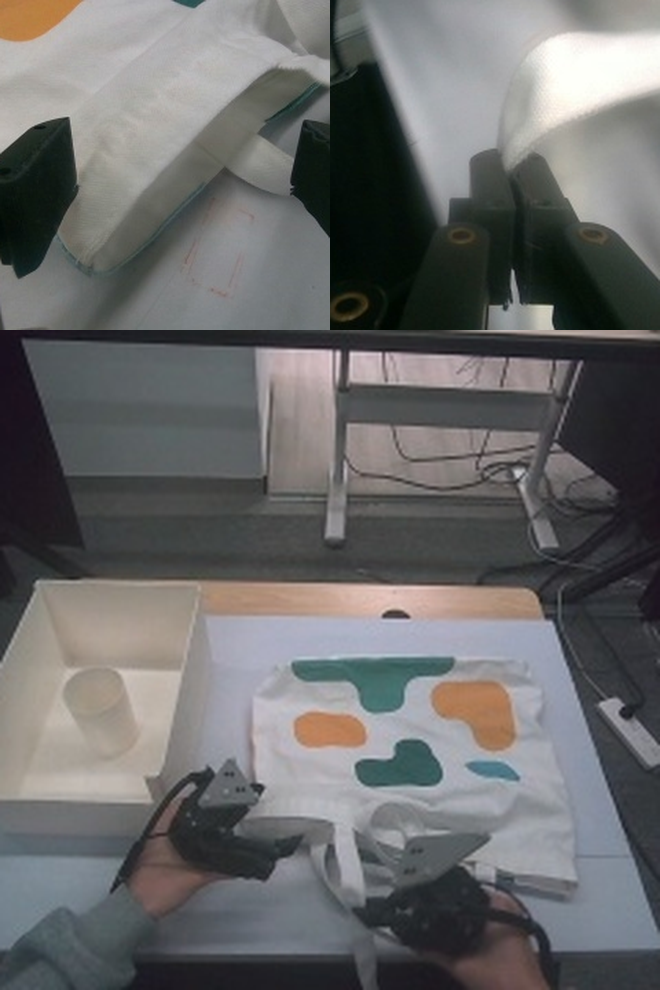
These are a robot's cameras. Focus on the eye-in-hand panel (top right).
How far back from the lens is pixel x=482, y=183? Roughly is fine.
9 cm
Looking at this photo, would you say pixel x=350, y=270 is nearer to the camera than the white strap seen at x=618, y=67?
No
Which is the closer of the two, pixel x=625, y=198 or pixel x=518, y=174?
Pixel x=518, y=174
